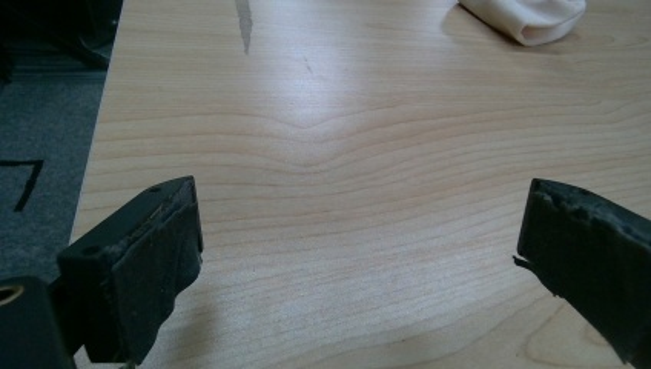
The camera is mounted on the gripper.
How far away from the viewer does pixel (450, 295) sit? Answer in millimeters. Just the number. 122
i need the depth for pixel (281, 242)
Answer in millimeters. Just the number. 124
How far off is pixel (427, 228) from whoever took this picture? Answer in millimeters. Just the number. 139
Can you tell how far pixel (547, 56) is from the camera? Answer in millimeters. Just the number. 266
